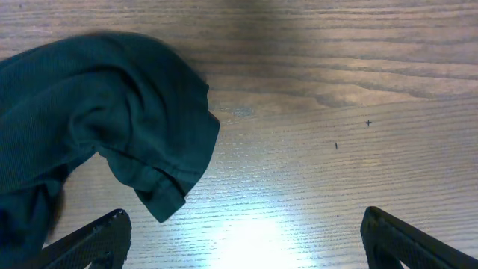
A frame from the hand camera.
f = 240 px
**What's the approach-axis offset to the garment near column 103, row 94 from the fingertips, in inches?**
4.2 inches

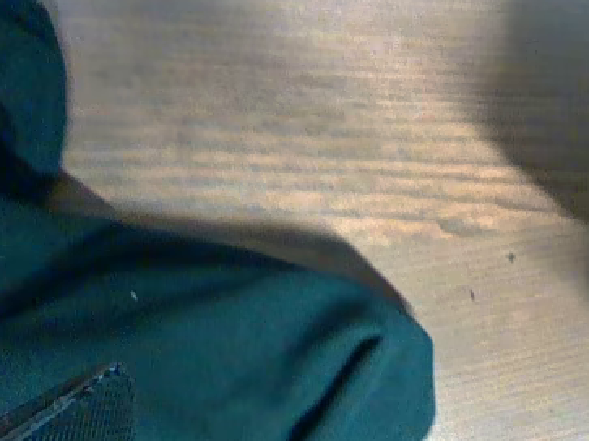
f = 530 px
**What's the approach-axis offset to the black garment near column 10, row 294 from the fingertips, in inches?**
3.7 inches

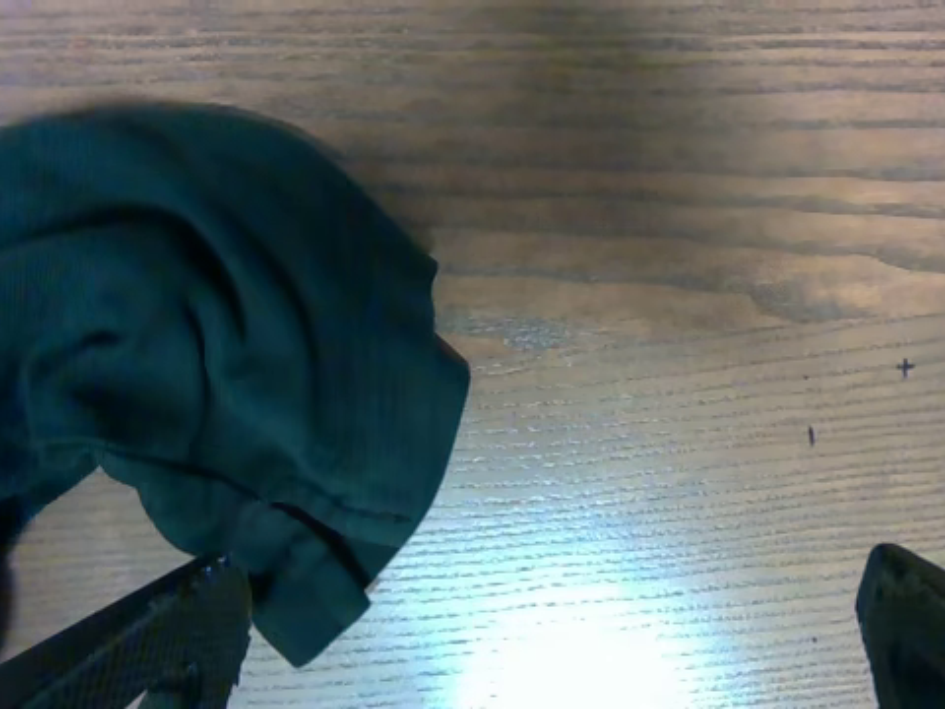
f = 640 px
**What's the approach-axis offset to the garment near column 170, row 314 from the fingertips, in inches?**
3.3 inches

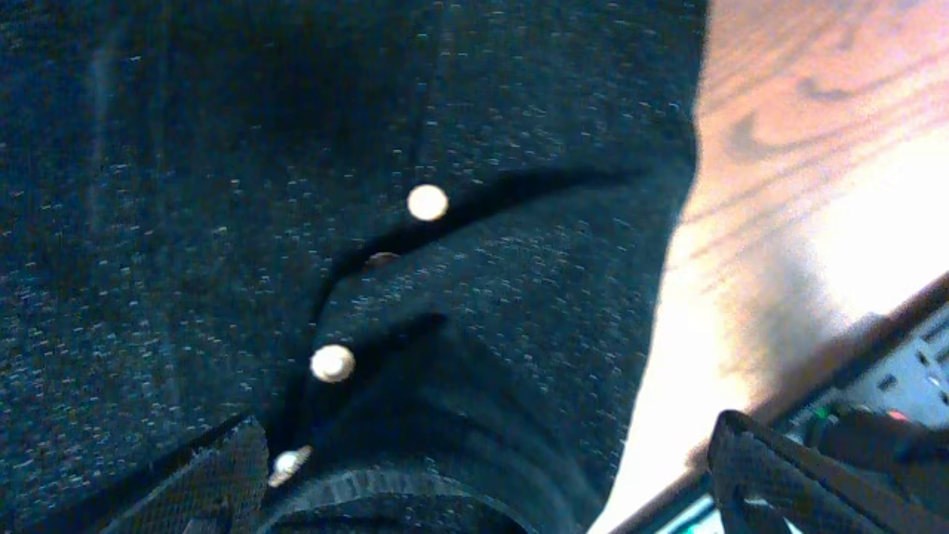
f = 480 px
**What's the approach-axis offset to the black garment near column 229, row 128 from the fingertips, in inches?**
9.3 inches

